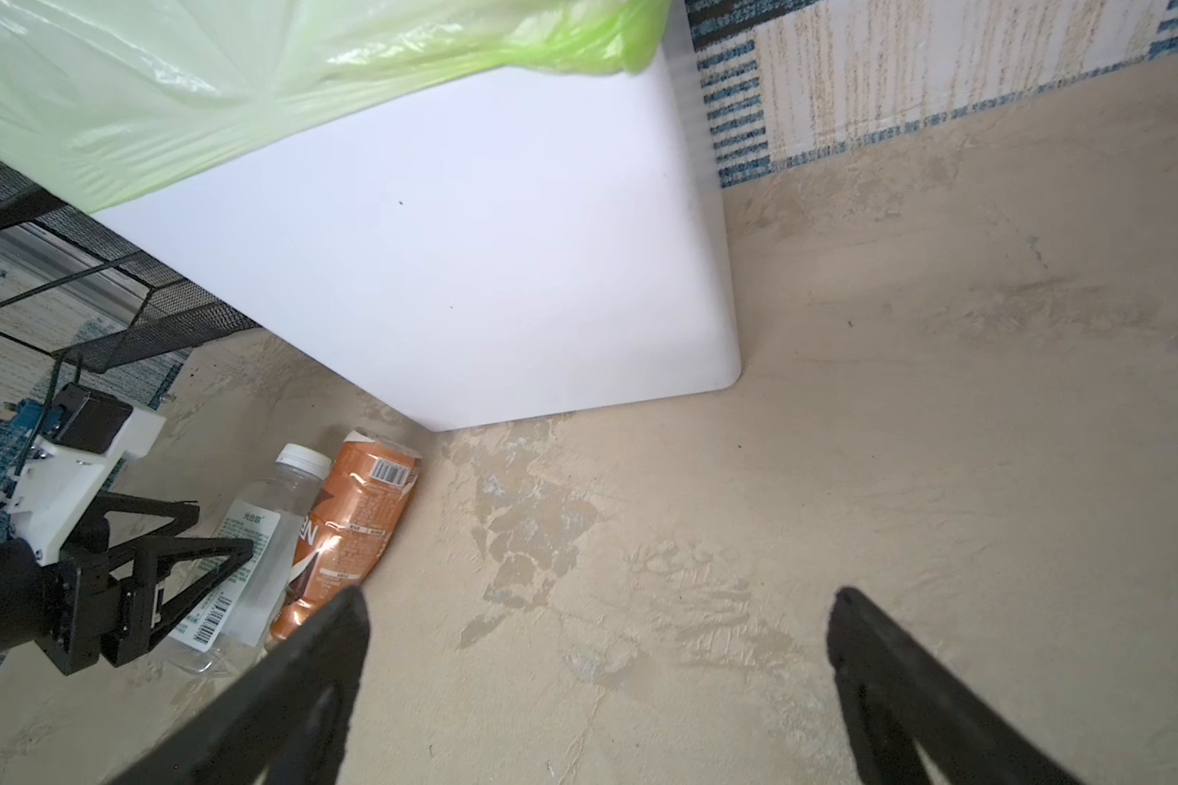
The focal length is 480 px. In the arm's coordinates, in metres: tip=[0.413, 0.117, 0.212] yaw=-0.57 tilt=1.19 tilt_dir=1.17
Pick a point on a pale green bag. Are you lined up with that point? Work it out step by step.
Pale green bag: pixel (125, 55)
Spot straight below the gripper: (752, 711)
Error right in the image ≈ -0.129 m
Error up in the image ≈ 0.153 m
Image right, in the arm's axes = (cos(yaw), sin(yaw)) = (cos(-0.57), sin(-0.57)) = (0.842, -0.540)
Image up, in the arm's axes = (-sin(yaw), cos(yaw)) = (0.540, 0.842)
Move = error right × image right + error up × image up = -0.129 × (0.842, -0.540) + 0.153 × (0.540, 0.842) = (-0.026, 0.198) m
New position = tip + move = (0.413, 0.117) + (-0.026, 0.198) = (0.387, 0.315) m
Distance to move = √((-0.026)² + 0.198²) = 0.200 m
Lined up (within 0.02 m)? 0.200 ≥ 0.02, so no
